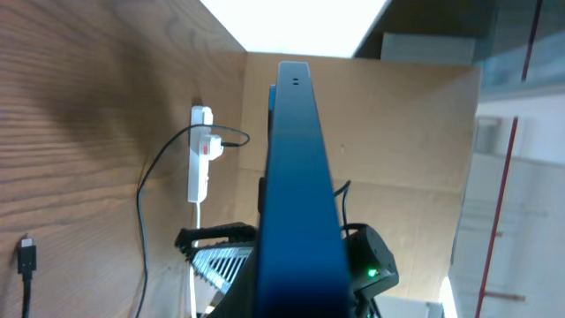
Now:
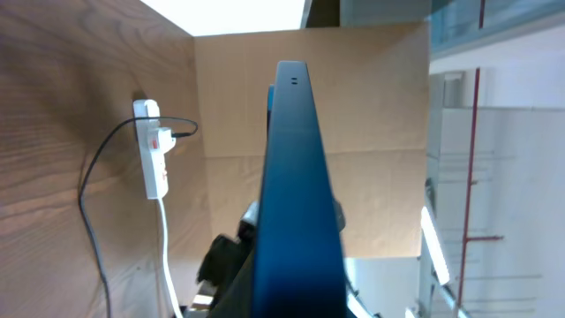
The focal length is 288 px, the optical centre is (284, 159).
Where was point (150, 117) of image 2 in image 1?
[205, 123]
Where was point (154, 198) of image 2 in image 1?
[193, 201]
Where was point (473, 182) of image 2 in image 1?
[497, 233]
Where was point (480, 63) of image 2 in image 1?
[519, 112]
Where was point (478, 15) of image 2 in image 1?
[521, 67]
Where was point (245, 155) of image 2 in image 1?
hidden
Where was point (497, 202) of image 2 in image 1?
[521, 259]
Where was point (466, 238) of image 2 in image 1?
[483, 293]
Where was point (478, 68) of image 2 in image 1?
[516, 117]
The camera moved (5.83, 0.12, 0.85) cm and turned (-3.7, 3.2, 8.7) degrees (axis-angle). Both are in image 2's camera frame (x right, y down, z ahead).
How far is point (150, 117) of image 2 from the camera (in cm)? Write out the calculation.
Match in image 1: (205, 123)
Lens distortion: small
Without the rotation = (205, 123) rotated by (3.7, -3.2, -8.7) degrees = (181, 117)
Shift in x = 181 - 150 = 31 px
Pixels from centre = 181 - 284 = -103 px
Depth = (focal length * move right - pixels from centre * move ahead) / shift = (288 * 5.83 - (-103) * 0.85) / 31 = (1679.04 - (-87.55)) / 31 = 1766.59 / 31 = 57.0 cm
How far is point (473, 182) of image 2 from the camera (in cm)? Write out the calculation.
Match in image 1: (497, 233)
Lens distortion: small
Without the rotation = (497, 233) rotated by (3.7, -3.2, -8.7) degrees = (478, 181)
Shift in x = 478 - 473 = 5 px, too small to triangulate
Depth by eye ~ 284.4 cm
